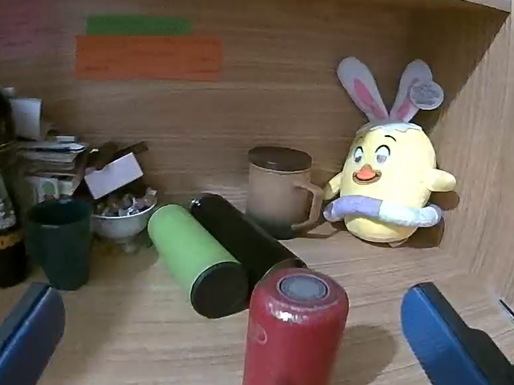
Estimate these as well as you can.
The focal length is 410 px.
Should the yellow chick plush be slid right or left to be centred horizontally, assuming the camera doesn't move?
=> Left
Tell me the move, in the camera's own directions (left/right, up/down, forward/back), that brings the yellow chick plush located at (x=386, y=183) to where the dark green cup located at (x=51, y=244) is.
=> 39.6 cm to the left, then 5.9 cm down, then 13.7 cm back
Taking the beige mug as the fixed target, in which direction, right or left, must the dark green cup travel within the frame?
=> Right
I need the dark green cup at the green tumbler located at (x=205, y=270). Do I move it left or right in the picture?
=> Right
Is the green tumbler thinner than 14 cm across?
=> Yes
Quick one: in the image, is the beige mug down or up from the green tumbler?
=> Up
